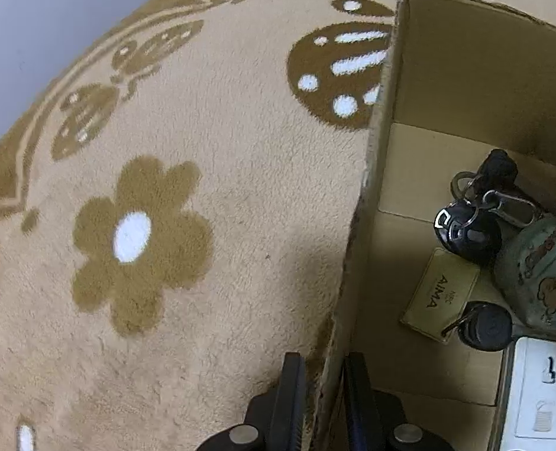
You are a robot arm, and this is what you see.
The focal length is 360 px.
what depth is pixel [132, 346] at
Give it in cm. 19.7 centimetres
Figure out whether pixel [368, 108] or the white flat box located at [542, 405] is nearer the camera. the white flat box located at [542, 405]
Depth check: is the cartoon tin located at [545, 273] in front of pixel [175, 161] from the camera's point of view? Answer yes or no. yes
The cartoon tin located at [545, 273] from the white flat box located at [542, 405], distance? Give it in cm. 6.9 centimetres
Pixel [228, 280] — depth? Give it in cm. 20.3 centimetres
Distance of pixel [228, 280] relative to pixel [368, 108]? Give it in cm. 14.6 centimetres
Can you tell how far pixel [493, 54] is from the camera? Give it in cm. 14.9 centimetres
What's the camera depth reading for pixel [550, 385]? Give it in cm. 13.6 centimetres
